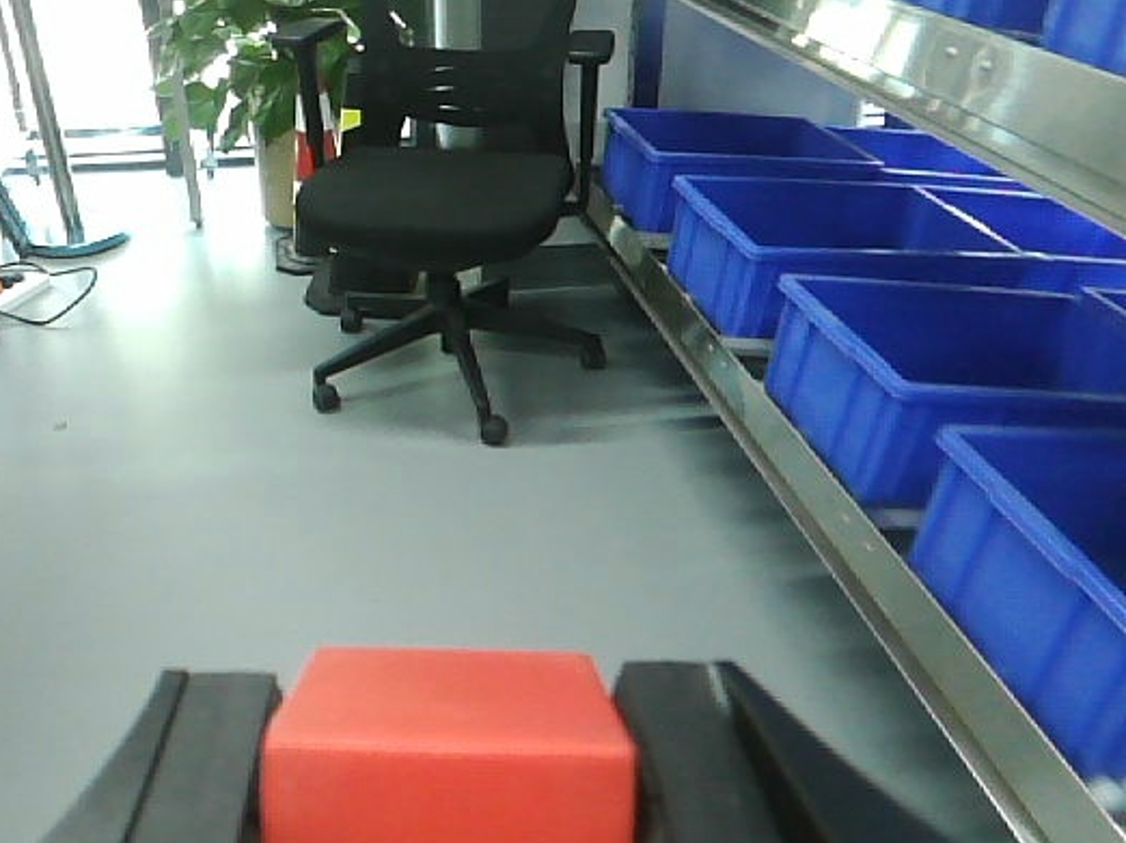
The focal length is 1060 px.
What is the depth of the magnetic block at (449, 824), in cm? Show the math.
True span ≈ 3.1 cm
Opposite edges: (264, 824), (633, 824)
Span in the image = 633 − 264 = 369 px
Depth = focal length × true span / span in the image = 1060 × 3.1 / 369 = 8.9 cm
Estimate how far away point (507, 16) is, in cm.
217.8
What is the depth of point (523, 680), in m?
0.103
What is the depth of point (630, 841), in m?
0.092
